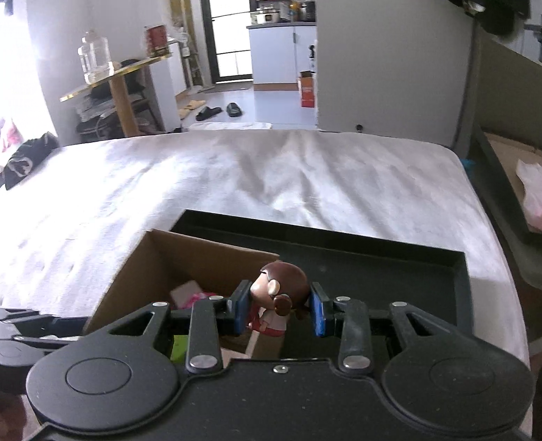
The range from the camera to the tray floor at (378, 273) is 12.1 inches.
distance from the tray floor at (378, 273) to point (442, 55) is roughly 58.1 inches
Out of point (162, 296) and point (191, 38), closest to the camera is point (162, 296).
